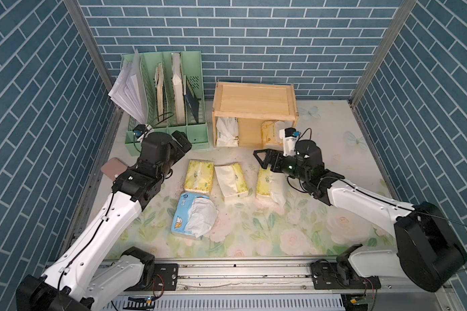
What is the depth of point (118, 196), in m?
0.506
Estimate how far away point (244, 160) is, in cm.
102.1
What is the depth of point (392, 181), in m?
1.016
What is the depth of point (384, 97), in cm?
104.9
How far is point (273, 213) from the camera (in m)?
0.882
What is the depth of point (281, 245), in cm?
81.8
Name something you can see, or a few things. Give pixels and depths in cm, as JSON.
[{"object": "yellow white tissue pack", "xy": [232, 182], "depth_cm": 91.0}, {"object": "blue cartoon tissue pack", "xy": [194, 215], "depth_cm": 81.1}, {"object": "yellow green tissue pack", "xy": [198, 177], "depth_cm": 91.9}, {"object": "white paper sheet stack", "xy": [130, 90], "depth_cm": 90.3}, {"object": "dark blue thin book", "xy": [192, 103], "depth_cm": 104.4}, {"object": "thin brown-edged book", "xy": [159, 74], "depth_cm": 103.1}]
